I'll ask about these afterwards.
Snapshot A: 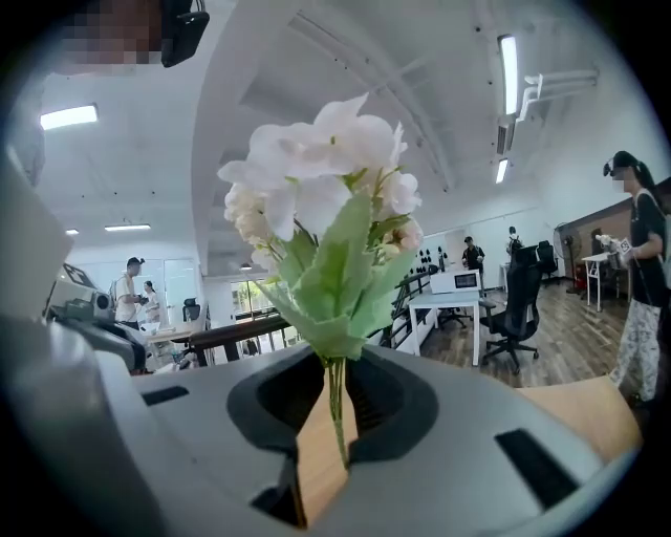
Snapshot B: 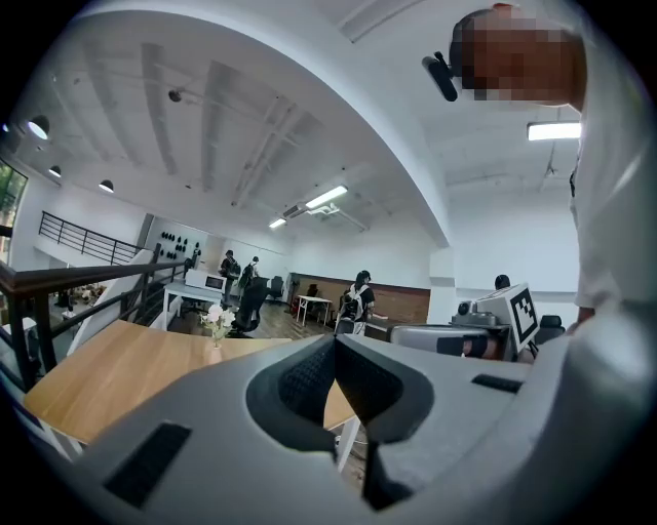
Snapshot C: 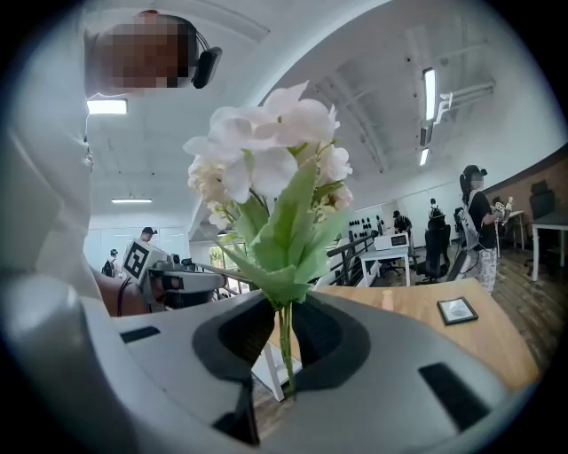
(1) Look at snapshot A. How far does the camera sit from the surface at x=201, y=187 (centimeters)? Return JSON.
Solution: {"result_cm": 107}
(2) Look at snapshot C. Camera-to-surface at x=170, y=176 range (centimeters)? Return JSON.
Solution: {"result_cm": 316}
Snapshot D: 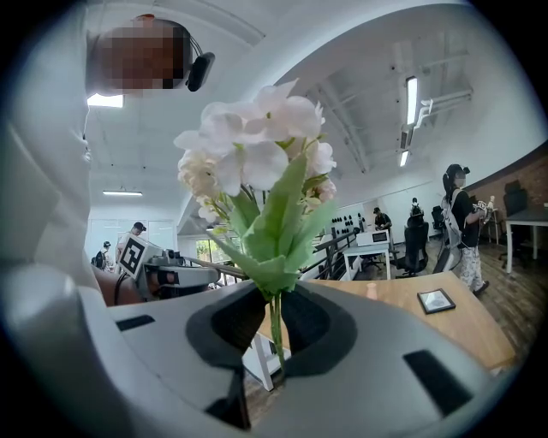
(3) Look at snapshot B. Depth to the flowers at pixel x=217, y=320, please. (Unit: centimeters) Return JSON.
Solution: {"result_cm": 53}
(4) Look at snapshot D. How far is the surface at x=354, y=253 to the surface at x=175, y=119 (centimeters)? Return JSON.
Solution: {"result_cm": 407}
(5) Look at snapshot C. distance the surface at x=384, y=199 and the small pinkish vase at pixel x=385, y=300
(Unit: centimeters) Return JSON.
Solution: {"result_cm": 591}
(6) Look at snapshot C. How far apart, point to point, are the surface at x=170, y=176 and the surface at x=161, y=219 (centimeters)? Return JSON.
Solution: {"result_cm": 165}
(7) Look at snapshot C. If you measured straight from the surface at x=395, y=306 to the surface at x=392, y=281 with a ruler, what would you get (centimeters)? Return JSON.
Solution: {"result_cm": 237}
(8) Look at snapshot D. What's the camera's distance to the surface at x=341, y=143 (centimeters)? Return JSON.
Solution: {"result_cm": 315}
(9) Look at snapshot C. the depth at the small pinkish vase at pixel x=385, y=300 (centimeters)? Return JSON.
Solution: {"result_cm": 50}
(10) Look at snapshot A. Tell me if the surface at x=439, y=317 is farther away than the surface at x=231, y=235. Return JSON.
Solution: {"result": false}
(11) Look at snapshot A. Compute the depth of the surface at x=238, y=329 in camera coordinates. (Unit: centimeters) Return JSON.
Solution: {"result_cm": 66}
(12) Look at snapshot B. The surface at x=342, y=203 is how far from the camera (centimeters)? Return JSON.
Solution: {"result_cm": 365}
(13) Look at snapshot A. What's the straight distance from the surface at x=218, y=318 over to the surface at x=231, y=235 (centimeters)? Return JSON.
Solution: {"result_cm": 379}
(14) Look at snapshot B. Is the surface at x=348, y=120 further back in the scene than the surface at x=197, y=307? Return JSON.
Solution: {"result": false}
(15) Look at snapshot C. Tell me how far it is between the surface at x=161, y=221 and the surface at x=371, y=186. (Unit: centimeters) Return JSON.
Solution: {"result_cm": 839}
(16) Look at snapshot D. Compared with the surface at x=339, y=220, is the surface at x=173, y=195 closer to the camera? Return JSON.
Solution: {"result": true}
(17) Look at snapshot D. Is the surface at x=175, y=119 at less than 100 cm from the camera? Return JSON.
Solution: {"result": false}
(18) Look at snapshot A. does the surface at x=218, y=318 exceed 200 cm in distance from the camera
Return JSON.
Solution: {"result": true}
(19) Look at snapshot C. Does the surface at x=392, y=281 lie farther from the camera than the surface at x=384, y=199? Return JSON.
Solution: {"result": false}
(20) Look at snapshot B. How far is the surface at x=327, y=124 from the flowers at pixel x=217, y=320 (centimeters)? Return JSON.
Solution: {"result_cm": 117}
